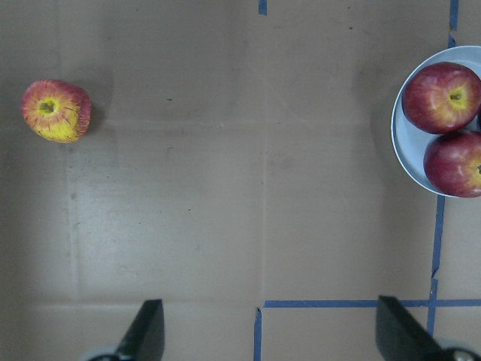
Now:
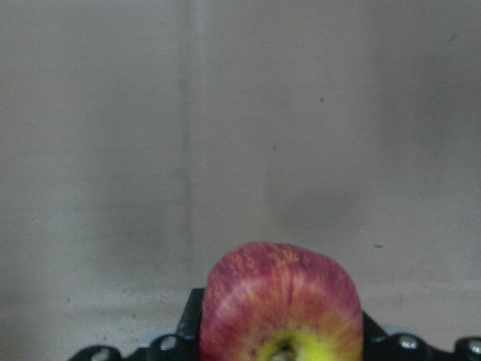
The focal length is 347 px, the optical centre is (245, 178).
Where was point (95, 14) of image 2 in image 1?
out of view
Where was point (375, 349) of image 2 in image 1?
on the gripper
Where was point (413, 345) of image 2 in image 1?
on the gripper
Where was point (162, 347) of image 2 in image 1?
on the gripper
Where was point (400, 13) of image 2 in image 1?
out of view
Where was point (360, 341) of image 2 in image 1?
on the gripper
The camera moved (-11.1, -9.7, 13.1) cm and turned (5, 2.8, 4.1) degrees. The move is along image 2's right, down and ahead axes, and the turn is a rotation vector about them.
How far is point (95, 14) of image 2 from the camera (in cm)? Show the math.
Match in image 1: out of view, so can't triangulate
Depth ≈ 21.7 cm
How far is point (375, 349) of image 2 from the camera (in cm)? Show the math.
Match in image 1: it moves with the camera, so can't triangulate
Depth ≈ 10.4 cm
